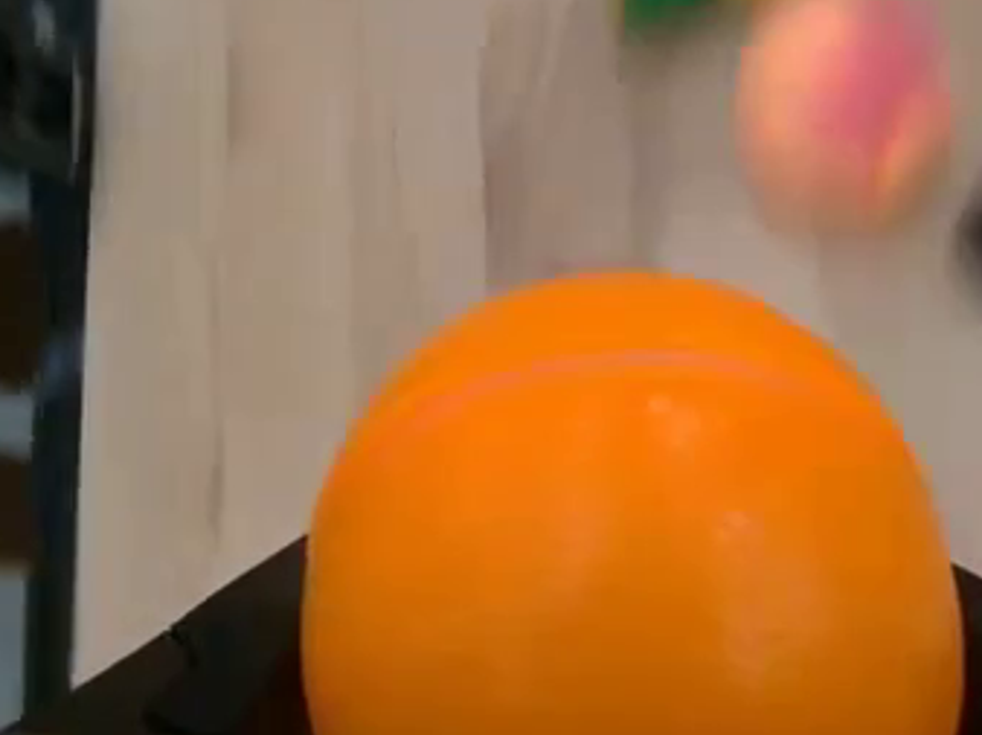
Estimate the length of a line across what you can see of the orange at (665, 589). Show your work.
True size: about 5.0 cm
Edges: (306, 589), (951, 589)
Size in the image = 951 - 306 = 645 px
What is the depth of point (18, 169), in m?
0.311
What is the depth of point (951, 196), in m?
0.250
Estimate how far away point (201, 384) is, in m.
0.306
